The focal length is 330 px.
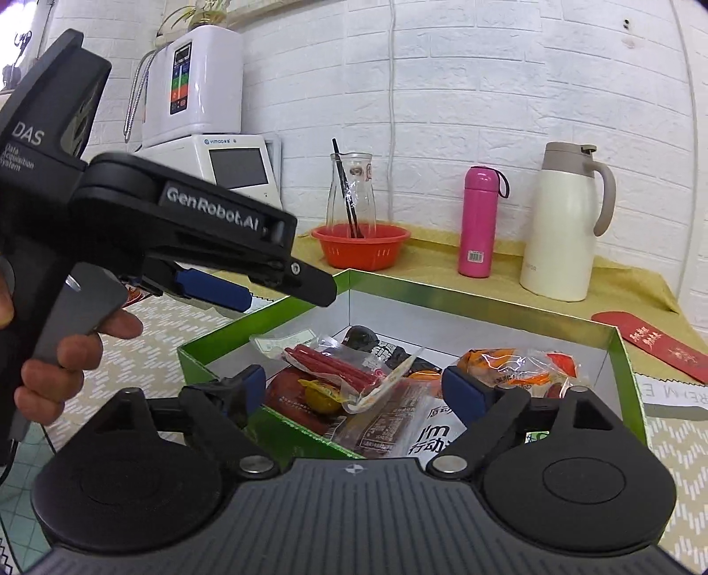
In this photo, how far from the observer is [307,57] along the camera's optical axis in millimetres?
653

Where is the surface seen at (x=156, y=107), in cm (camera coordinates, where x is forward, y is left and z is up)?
(63.4, 51.0, 46.4)

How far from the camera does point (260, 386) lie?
116mm

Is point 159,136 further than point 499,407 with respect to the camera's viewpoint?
Yes

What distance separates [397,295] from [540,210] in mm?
330

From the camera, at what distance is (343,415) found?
179 millimetres

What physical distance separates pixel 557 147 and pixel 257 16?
2.734 ft

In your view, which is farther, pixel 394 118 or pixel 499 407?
pixel 394 118

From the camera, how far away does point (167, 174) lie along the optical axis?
0.086 metres

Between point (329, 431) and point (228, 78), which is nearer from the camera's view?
point (329, 431)

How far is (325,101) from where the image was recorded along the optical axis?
26.54 inches

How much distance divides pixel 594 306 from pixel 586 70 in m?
0.447

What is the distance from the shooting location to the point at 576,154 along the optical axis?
402 millimetres

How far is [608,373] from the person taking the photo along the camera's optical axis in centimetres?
20.7

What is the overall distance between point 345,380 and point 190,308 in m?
0.311

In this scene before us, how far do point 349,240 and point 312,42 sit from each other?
1.761 ft

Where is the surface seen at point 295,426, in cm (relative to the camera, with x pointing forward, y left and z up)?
(13.7, 2.7, -6.2)

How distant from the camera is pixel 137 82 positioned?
55.0 cm

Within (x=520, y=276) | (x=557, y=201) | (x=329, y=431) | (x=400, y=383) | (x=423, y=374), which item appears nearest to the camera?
(x=329, y=431)

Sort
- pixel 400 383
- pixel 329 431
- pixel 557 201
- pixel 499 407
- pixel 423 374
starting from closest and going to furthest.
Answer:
pixel 499 407 < pixel 329 431 < pixel 400 383 < pixel 423 374 < pixel 557 201

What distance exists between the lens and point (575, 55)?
404mm

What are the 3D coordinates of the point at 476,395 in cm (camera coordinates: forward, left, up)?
(10.0, -3.9, -3.5)

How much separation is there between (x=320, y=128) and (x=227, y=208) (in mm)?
694
